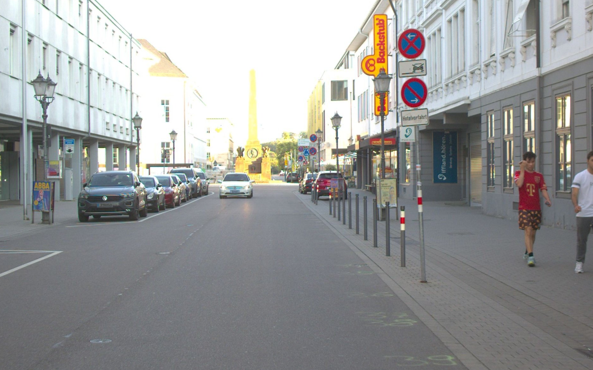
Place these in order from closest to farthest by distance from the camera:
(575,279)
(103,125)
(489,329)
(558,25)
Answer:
(489,329) < (575,279) < (558,25) < (103,125)

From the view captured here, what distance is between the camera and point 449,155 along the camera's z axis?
167 ft

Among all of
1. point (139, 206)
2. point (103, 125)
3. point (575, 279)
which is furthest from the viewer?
point (103, 125)

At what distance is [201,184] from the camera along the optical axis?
62.2 meters

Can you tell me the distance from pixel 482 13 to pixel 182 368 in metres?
30.4

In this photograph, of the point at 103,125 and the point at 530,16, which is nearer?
the point at 530,16

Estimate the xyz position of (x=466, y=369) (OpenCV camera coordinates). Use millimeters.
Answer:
(1338, 1447, 8572)

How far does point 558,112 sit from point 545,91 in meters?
1.41

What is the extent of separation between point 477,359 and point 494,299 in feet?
14.5

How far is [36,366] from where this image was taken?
8.50 meters

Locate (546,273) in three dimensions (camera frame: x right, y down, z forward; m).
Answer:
(3.66, 1.29, 15.99)

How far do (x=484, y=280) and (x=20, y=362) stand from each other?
8.50m

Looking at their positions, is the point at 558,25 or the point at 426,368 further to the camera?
the point at 558,25

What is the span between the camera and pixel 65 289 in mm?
14119

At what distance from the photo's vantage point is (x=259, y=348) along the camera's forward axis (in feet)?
31.1

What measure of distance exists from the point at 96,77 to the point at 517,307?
2007 inches

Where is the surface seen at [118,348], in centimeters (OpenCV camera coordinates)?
(-151, 139, 928)

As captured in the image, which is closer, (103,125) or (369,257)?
(369,257)

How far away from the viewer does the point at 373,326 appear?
427 inches

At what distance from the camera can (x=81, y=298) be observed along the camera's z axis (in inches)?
515

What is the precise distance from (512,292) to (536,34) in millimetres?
16463

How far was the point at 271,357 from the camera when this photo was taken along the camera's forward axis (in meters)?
9.10

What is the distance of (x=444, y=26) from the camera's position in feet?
149
